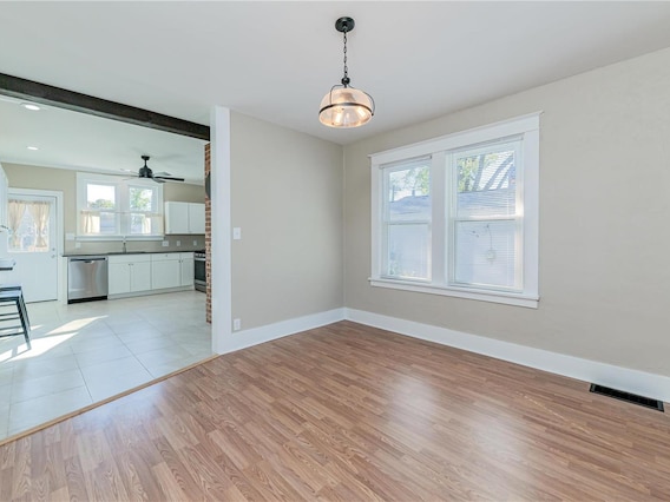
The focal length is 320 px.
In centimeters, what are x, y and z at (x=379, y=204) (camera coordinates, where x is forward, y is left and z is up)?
(432, -58, 63)

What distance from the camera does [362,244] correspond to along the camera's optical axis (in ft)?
14.9

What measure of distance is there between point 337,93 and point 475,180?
83.7 inches

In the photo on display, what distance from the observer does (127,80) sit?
266 cm

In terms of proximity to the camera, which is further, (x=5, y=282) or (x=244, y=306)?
(x=5, y=282)

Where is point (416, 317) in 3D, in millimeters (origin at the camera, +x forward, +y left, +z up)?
(3949, -993, -816)

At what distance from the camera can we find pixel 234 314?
3446 millimetres

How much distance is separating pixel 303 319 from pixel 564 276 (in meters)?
2.85

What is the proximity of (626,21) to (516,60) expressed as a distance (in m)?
0.62

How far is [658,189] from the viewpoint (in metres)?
2.51

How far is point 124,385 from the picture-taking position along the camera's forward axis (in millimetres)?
2526

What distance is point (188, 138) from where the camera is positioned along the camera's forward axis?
4.31 metres

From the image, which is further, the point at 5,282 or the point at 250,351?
the point at 5,282

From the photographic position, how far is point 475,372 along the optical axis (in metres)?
2.93

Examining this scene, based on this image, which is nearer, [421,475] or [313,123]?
[421,475]

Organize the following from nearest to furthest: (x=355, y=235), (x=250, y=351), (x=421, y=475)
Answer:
1. (x=421, y=475)
2. (x=250, y=351)
3. (x=355, y=235)

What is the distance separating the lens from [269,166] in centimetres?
377

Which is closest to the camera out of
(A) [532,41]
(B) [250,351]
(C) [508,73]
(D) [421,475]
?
(D) [421,475]

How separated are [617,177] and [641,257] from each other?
0.65 metres

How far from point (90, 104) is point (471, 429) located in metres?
4.22

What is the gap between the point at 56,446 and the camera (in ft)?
5.85

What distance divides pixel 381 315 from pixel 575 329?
2.07 m

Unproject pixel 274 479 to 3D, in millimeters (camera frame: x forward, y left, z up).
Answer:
(1613, 316, -1171)
